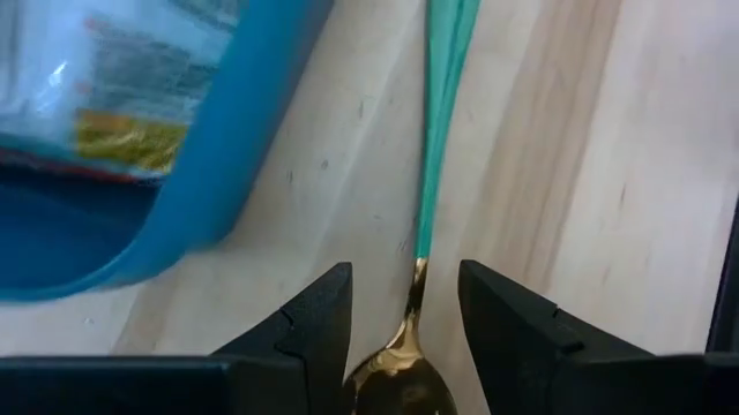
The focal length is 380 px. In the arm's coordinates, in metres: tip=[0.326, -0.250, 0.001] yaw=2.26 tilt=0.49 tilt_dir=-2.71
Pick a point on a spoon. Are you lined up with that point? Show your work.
Spoon: pixel (397, 369)
Where the gripper would land: (398, 274)
Error right in the picture: about -0.001 m
Error up in the picture: about -0.029 m
Picture right, in the arm's axes = (cos(yaw), sin(yaw)) = (cos(2.26), sin(2.26)) = (-0.636, 0.772)
Picture up, in the arm's axes = (-sin(yaw), cos(yaw)) = (-0.772, -0.636)
Move = error right * picture right + error up * picture up = -0.001 * (-0.636, 0.772) + (-0.029) * (-0.772, -0.636) = (0.023, 0.018) m
Goal = tip + move = (0.326, -0.250) + (0.023, 0.018) = (0.349, -0.232) m
Distance to move = sqrt(0.023^2 + 0.018^2) = 0.029 m
Lined up (within 0.02 m)? 0.029 >= 0.02, so no
